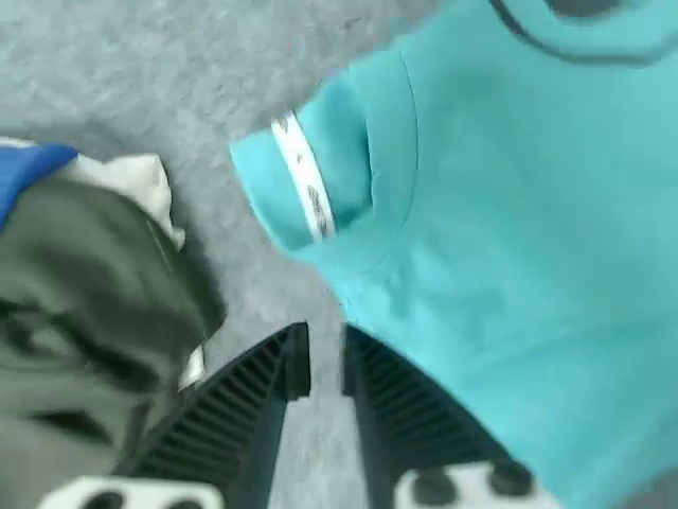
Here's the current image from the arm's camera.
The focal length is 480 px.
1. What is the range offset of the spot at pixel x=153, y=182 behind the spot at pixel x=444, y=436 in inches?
4.4
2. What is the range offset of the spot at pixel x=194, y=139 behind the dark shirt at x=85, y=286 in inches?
1.0
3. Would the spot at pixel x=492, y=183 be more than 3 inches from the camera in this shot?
Yes.
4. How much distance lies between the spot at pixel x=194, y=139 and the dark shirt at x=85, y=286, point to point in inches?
2.8
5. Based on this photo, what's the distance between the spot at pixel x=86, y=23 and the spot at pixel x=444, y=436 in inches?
8.1
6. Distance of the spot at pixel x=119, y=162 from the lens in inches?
7.8
